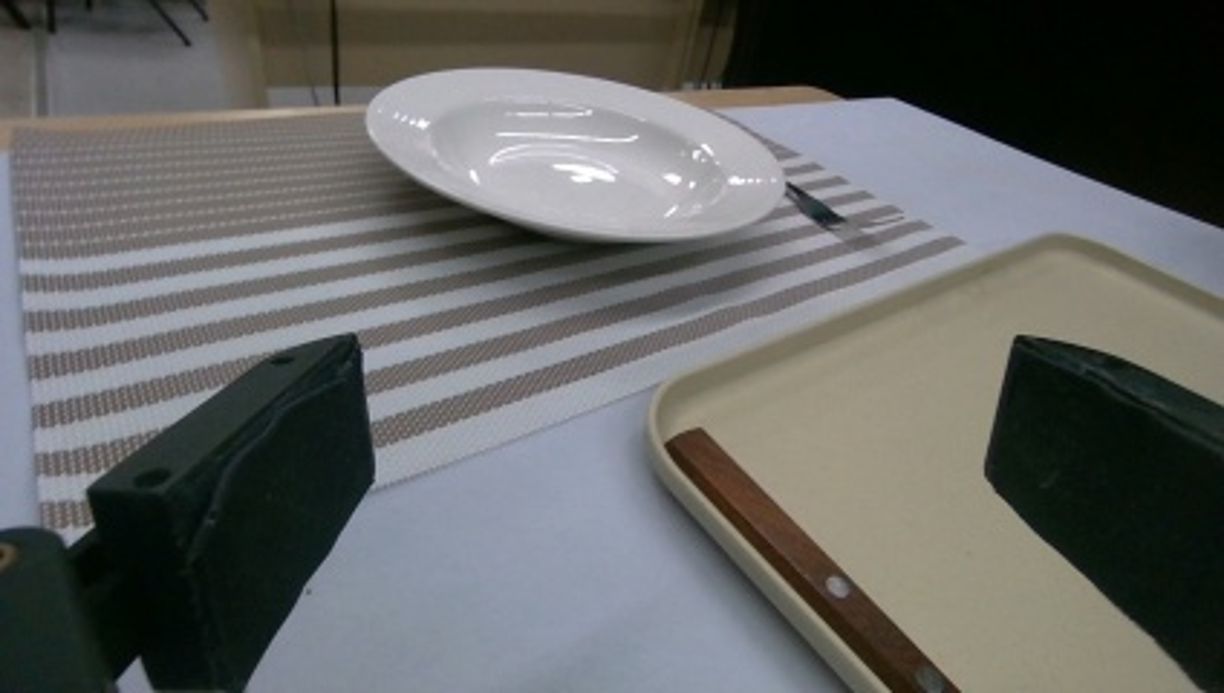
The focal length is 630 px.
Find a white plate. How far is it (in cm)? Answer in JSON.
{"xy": [575, 154], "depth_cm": 37.4}
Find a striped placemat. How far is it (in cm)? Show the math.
Position in the image: (226, 241)
Edges: (28, 336), (928, 261)
Size in the image = sqrt((928 - 28)^2 + (336 - 261)^2) = 903 px
Actual size ≈ 40.4 cm
Distance from the camera = focal length * actual size / size in the image = 630 * 40.4 / 903 = 28.2 cm
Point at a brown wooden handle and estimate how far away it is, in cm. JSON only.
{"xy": [780, 541], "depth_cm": 16.9}
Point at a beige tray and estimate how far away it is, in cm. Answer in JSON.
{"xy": [847, 411], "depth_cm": 23.6}
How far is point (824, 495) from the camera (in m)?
0.201
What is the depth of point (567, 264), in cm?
28.8
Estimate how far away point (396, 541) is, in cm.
16.5
